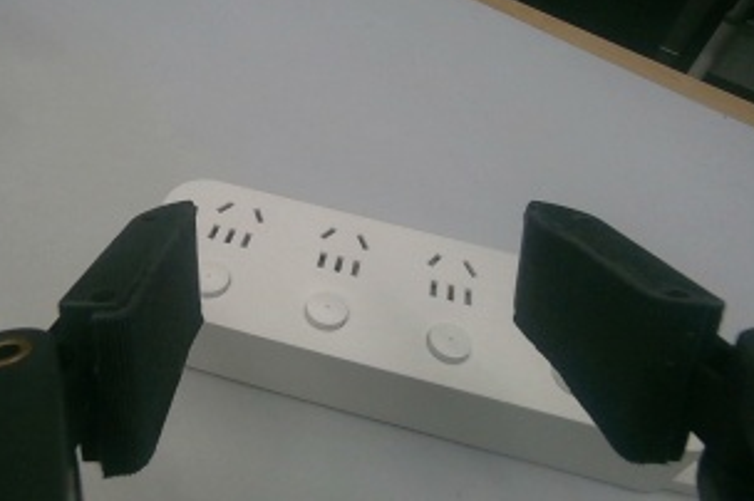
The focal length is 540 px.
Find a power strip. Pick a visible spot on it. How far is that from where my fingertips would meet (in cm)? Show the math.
Where the fingertips would meet: pixel (342, 234), depth ≈ 11.2 cm
Power strip: pixel (355, 306), depth ≈ 18.5 cm
Ahead = object depth - fingertip depth = 18.5 - 11.2 = 7.3 cm
Right of the fingertips ≈ 1.1 cm
Down from the fingertips ≈ 2.9 cm
Total distance = sqrt(ahead^2 + right^2 + down^2) = sqrt(7.3^2 + 1.1^2 + 2.9^2) = 7.9 cm
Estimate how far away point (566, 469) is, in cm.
18.0
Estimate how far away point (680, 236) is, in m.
0.286
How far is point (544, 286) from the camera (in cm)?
9.1
